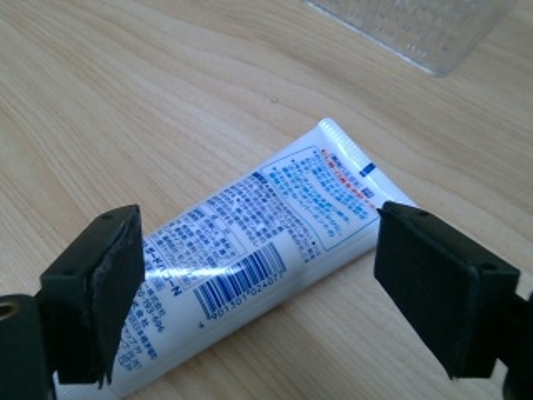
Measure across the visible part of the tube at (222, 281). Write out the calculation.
True size ≈ 4.4 cm
Edge pixels: (179, 215), (248, 321)
Size in the image = sqrt((248 - 179)^2 + (321 - 215)^2) = 126 px
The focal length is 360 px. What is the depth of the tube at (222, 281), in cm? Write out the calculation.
Distance = focal length * true size / size in the image = 360 * 4.4 / 126 = 12.6 cm
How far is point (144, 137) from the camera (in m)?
0.18
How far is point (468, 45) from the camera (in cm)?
17.2
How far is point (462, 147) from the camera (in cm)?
16.9
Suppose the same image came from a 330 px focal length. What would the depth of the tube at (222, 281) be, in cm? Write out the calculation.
Distance = focal length * true size / size in the image = 330 * 4.4 / 126 = 11.5 cm
